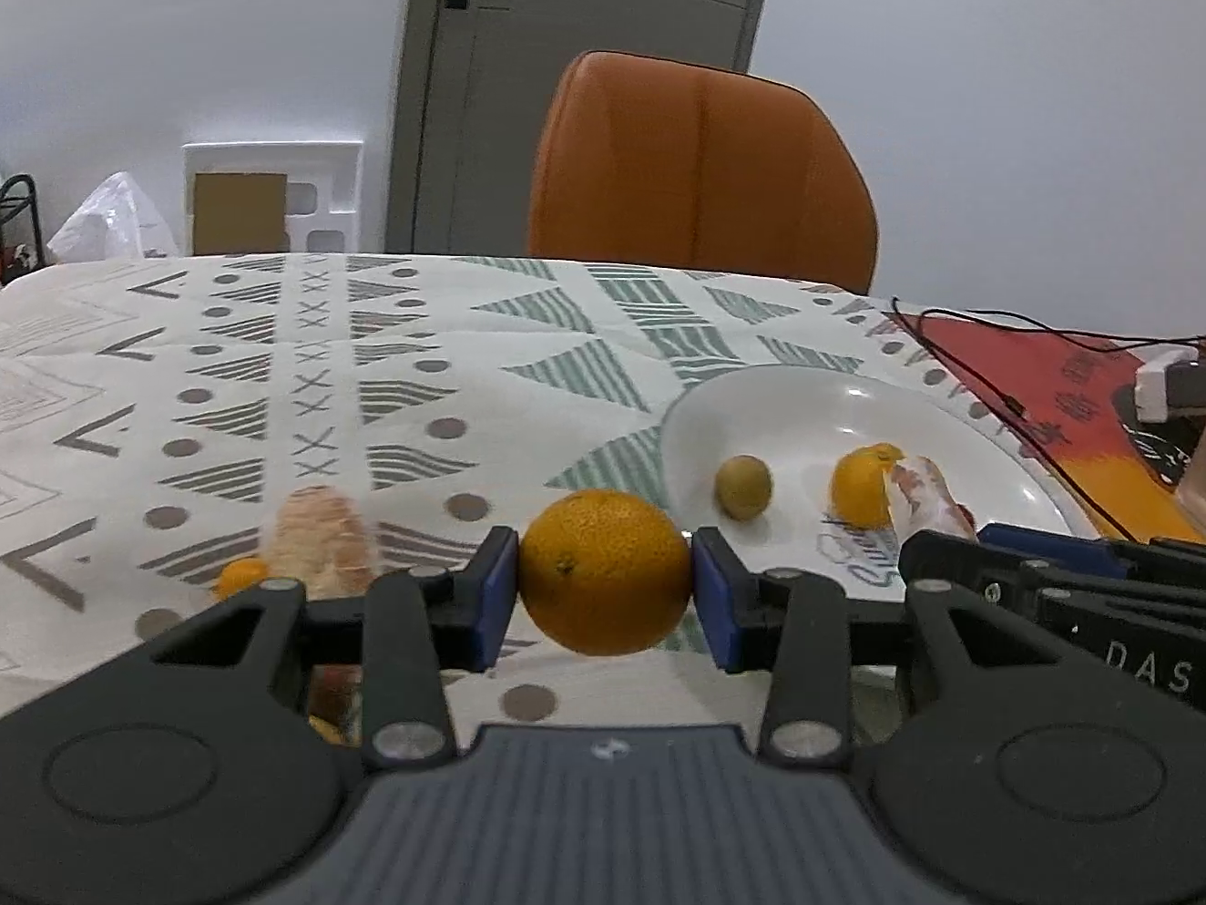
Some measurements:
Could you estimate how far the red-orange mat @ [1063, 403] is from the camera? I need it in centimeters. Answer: 49.6 centimeters, roughly.
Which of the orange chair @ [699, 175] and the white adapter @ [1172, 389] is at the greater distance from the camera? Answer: the orange chair
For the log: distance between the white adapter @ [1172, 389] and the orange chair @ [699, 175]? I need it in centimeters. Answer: roughly 58.7 centimeters
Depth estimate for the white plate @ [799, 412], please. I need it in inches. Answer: The camera is 13.2 inches from the white plate @ [799, 412].
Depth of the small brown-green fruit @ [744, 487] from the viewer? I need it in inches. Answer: 11.0 inches, roughly.
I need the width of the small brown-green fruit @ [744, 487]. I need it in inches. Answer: 1.0 inches, roughly.
